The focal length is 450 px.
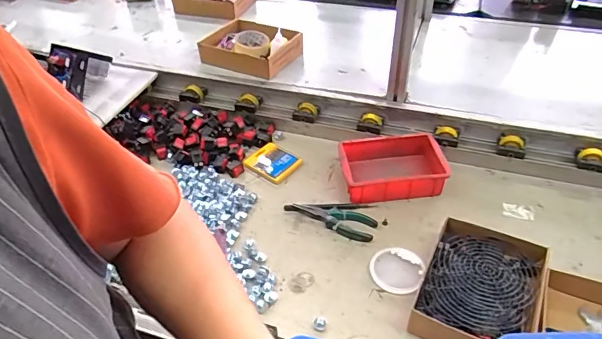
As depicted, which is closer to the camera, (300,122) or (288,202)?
(288,202)

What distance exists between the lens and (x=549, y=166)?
0.90 metres

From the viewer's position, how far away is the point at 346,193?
89.2cm

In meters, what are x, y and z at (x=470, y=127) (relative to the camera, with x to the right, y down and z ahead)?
(0.358, -0.088, 0.956)

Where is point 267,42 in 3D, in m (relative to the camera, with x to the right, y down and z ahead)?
(-0.085, -0.323, 1.156)

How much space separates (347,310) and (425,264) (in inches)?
6.40

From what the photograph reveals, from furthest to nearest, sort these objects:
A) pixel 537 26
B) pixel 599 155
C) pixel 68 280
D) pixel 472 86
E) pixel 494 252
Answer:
pixel 537 26 > pixel 472 86 > pixel 599 155 > pixel 494 252 > pixel 68 280

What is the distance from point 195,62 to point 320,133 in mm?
419

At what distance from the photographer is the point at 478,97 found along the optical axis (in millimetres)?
1022

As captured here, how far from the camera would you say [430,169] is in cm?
86.6

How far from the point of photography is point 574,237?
0.80m

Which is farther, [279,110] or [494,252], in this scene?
[279,110]

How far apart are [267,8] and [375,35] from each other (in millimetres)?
404

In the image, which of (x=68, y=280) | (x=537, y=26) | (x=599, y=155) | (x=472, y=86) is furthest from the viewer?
(x=537, y=26)

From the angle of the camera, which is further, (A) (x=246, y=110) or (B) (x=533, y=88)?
(B) (x=533, y=88)

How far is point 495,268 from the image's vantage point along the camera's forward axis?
70.6 cm

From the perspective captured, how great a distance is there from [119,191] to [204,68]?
0.92 m

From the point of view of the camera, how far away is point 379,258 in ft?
2.56

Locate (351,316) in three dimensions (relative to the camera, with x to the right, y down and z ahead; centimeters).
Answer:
(7.7, 22.3, 68.8)

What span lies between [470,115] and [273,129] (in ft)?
1.41

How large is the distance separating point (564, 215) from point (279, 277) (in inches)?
21.30

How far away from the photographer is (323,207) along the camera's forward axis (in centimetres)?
86.0

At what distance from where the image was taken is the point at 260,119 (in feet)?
3.49
